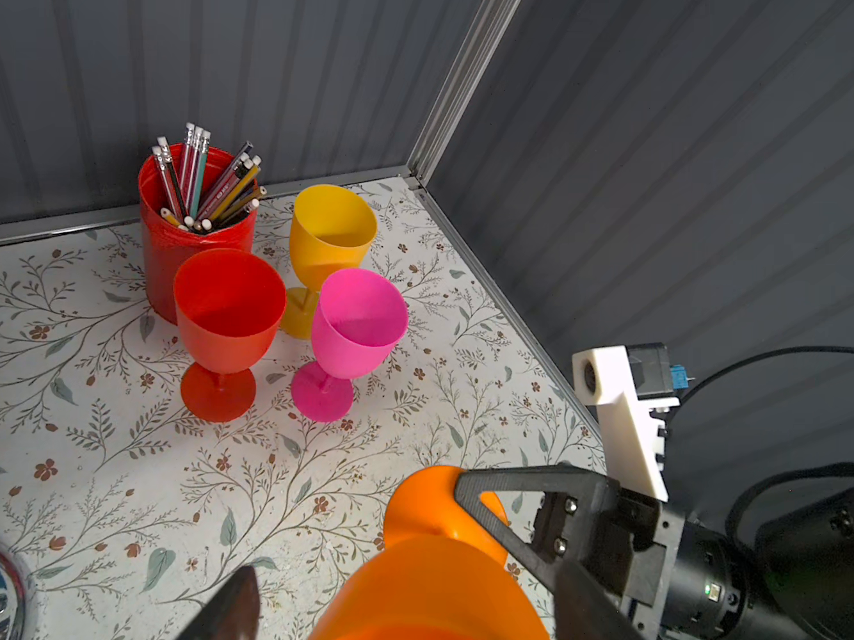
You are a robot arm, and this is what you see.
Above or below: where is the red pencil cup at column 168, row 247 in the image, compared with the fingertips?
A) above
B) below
A
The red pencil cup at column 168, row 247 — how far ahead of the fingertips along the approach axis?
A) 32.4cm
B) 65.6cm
A
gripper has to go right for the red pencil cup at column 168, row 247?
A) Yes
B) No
B
